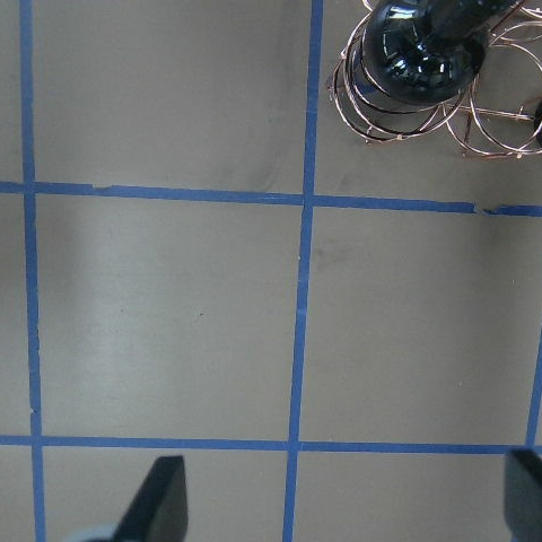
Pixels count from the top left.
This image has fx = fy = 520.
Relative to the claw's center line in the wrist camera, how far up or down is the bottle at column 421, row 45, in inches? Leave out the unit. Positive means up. +6.6
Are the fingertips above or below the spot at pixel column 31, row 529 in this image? Above.
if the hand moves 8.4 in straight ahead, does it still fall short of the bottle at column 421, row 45 No.
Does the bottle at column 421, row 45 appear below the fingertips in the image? No.
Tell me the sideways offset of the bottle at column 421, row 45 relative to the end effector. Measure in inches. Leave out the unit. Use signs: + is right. +2.0
